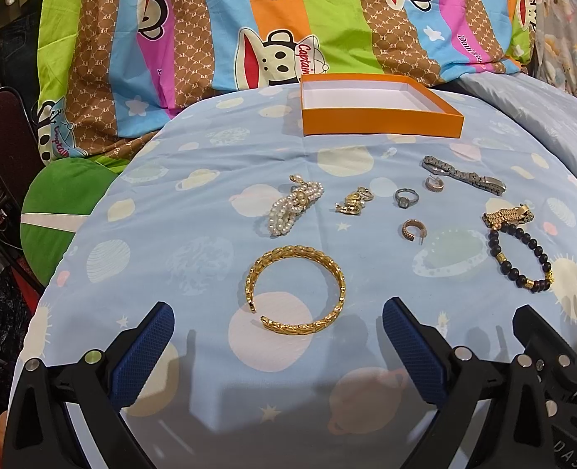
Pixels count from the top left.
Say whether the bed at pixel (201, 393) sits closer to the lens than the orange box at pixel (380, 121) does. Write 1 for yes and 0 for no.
1

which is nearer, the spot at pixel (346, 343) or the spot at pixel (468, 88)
the spot at pixel (346, 343)

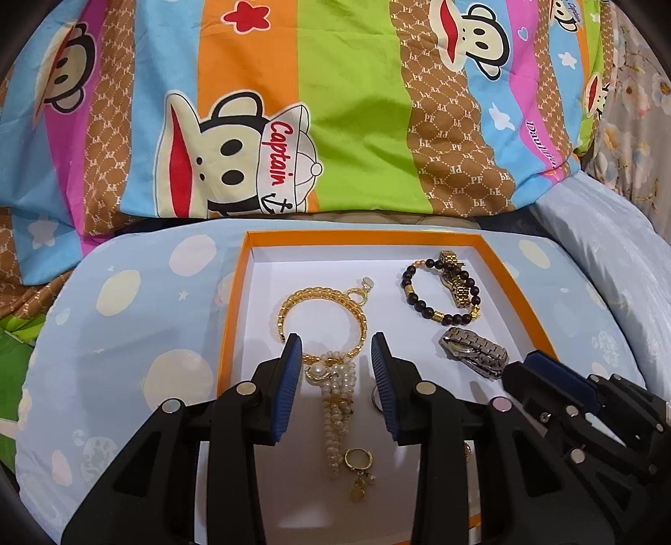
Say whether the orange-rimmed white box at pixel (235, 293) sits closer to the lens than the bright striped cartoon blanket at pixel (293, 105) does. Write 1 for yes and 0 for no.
1

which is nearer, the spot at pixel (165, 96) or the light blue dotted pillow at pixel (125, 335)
the light blue dotted pillow at pixel (125, 335)

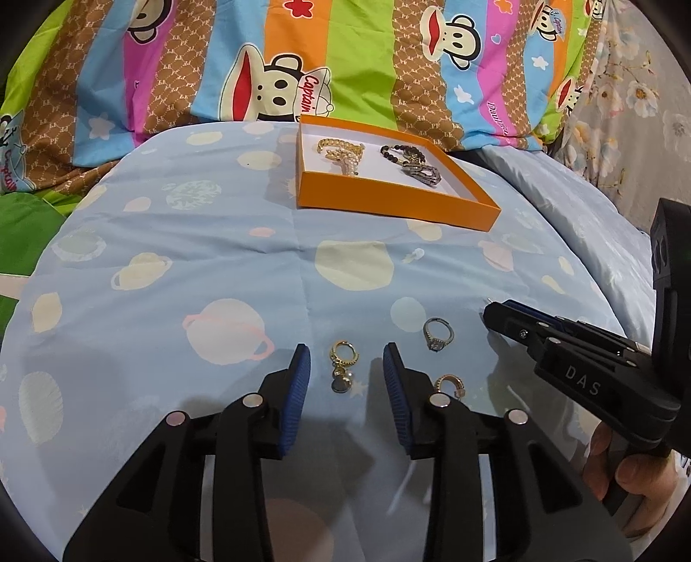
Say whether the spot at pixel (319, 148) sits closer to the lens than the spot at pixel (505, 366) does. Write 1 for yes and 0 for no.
0

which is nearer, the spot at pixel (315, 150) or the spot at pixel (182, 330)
the spot at pixel (182, 330)

